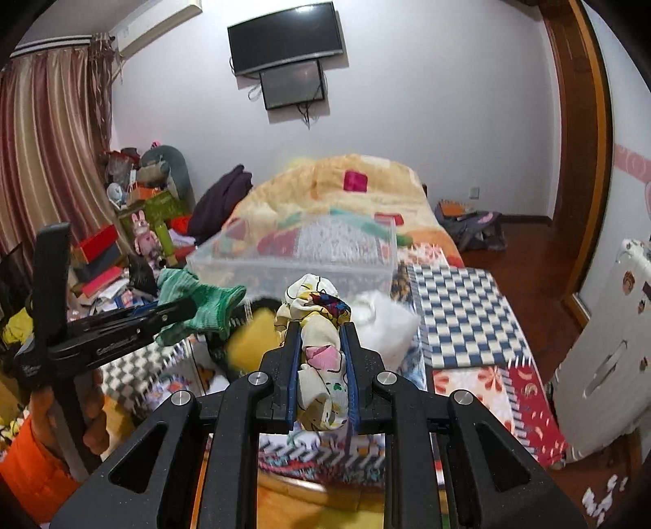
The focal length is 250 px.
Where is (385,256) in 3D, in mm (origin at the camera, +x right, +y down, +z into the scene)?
(114, -23, 419)

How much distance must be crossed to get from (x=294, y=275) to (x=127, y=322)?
0.172 m

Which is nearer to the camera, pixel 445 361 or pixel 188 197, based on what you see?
pixel 445 361

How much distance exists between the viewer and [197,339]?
0.270 m

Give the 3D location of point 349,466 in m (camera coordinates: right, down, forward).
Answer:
(0.022, 0.138, 0.136)

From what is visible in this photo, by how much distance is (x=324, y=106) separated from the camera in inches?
54.16

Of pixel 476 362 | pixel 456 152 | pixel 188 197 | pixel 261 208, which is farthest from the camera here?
pixel 188 197

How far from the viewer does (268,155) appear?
1.608 m

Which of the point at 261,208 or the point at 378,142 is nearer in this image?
the point at 261,208

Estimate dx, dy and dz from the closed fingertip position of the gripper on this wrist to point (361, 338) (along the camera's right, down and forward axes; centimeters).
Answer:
(3.0, 1.3, 4.7)

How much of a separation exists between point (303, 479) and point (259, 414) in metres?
0.123

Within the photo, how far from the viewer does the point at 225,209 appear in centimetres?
95.2

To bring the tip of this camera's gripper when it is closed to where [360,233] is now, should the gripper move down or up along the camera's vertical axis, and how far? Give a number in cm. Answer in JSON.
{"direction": "up", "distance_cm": 10.5}

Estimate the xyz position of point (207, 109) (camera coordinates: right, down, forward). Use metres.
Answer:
(-0.801, -1.161, 1.423)

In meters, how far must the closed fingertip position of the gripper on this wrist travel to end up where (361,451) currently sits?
0.102

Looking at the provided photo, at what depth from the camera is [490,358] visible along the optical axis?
0.206m

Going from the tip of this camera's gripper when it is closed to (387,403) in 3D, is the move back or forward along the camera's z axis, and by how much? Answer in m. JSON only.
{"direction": "back", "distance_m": 0.063}

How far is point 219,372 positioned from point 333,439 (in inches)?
5.23

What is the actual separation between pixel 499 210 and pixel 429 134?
2.749 ft

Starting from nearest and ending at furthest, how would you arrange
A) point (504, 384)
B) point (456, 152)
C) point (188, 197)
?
point (504, 384) < point (456, 152) < point (188, 197)

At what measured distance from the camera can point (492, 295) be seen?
28.9 cm

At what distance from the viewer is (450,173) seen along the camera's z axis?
4.939ft

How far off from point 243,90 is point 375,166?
3.941 feet

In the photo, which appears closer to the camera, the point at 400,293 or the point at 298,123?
the point at 400,293

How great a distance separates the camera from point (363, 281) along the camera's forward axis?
248 mm

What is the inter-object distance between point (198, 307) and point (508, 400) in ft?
0.979

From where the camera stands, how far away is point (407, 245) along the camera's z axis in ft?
1.762
